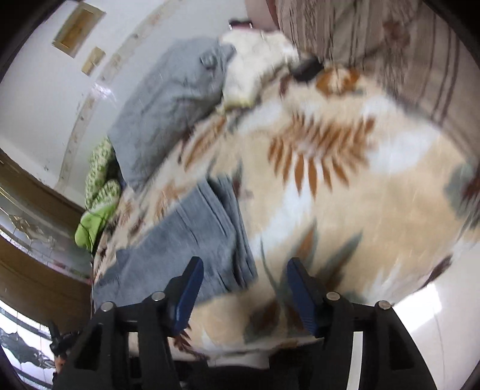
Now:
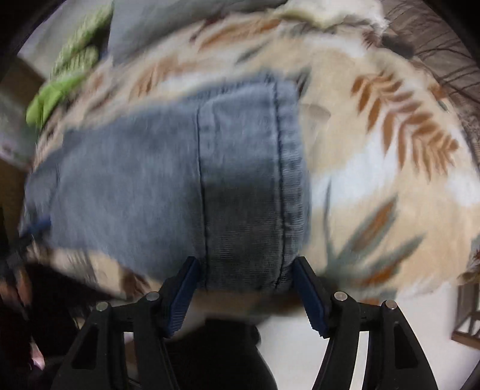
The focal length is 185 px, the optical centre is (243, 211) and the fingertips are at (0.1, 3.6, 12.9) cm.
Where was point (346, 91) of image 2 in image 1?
[264, 162]
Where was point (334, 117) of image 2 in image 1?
[257, 192]
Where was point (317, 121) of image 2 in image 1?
[246, 202]
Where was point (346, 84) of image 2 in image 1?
[264, 156]
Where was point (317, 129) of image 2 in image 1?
[247, 208]
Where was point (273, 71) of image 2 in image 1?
[224, 174]
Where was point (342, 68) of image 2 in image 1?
[260, 143]
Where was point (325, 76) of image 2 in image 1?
[249, 161]
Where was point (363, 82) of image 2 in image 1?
[277, 141]
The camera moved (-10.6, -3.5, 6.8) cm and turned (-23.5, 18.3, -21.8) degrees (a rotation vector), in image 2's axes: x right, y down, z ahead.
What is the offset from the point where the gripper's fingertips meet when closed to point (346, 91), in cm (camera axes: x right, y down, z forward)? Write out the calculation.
Match in image 1: (264, 162)
Lens distortion: too large to triangulate
Depth ≈ 13.6 cm
Right of the camera ≈ 10.5 cm
Down from the camera ≈ -12.2 cm
From the fingertips = (right, down, depth) − fingertips = (10.5, -12.2, 13.6) − (0.1, 3.6, 12.9) = (10.4, -15.8, 0.7) cm
Between the fingers? no
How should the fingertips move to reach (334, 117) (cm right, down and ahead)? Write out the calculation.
Match in image 1: (257, 192)
Lens distortion: too large to triangulate
Depth ≈ 13.5 cm
Right of the camera ≈ 8.2 cm
Down from the camera ≈ -8.4 cm
From the fingertips = (right, down, depth) − fingertips = (8.2, -8.4, 13.5) − (0.1, 3.6, 12.9) = (8.1, -12.0, 0.6) cm
Between the fingers? no
